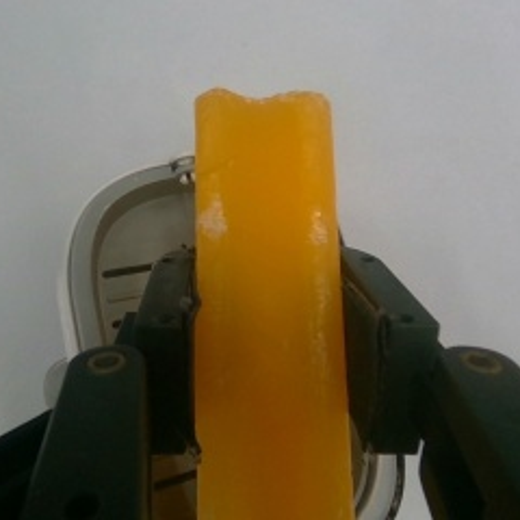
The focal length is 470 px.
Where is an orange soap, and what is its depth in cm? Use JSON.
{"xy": [267, 332], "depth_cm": 8.6}
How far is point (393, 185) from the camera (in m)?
0.200
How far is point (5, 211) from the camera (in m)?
0.196
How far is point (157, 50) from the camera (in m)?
0.213
